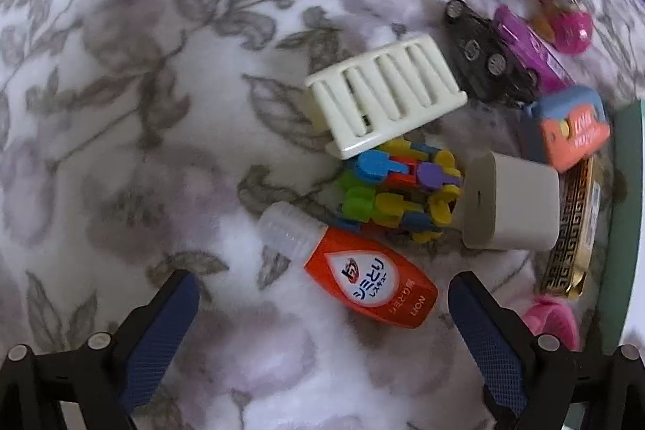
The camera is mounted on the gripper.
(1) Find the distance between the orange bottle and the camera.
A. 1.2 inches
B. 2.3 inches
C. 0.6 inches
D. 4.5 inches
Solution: D.
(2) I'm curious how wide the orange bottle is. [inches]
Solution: 0.9 inches
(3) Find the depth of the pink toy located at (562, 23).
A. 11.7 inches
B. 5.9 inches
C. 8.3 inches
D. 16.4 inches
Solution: B.
